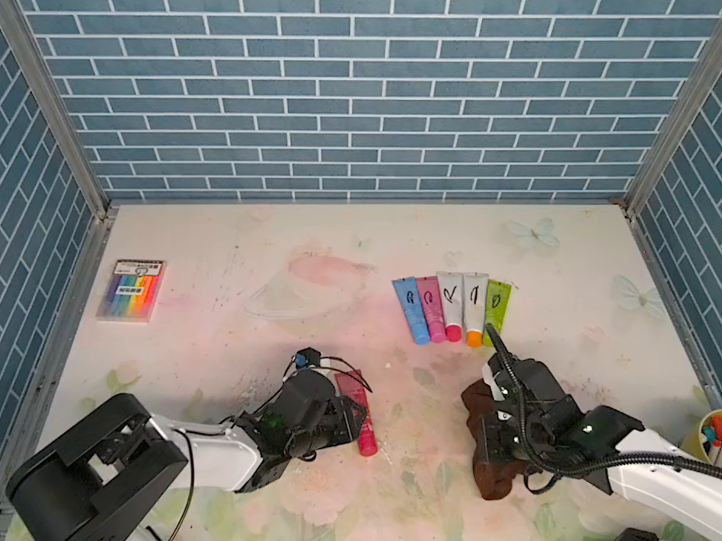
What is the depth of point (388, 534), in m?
0.812
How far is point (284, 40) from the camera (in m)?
0.974
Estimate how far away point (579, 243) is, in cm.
118.9
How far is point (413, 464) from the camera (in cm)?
87.7
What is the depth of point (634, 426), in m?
0.600
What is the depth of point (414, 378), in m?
0.972
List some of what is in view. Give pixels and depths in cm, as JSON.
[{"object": "brown wiping cloth", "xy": [494, 481], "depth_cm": 82.5}, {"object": "rainbow highlighter pen pack", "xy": [131, 294], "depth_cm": 105.7}, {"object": "magenta toothpaste tube", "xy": [429, 286], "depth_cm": 108.7}, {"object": "white orange-capped toothpaste tube", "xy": [475, 285], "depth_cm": 107.2}, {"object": "blue toothpaste tube", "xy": [408, 290], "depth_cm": 107.1}, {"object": "white pink-capped toothpaste tube", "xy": [450, 284], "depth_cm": 108.3}]
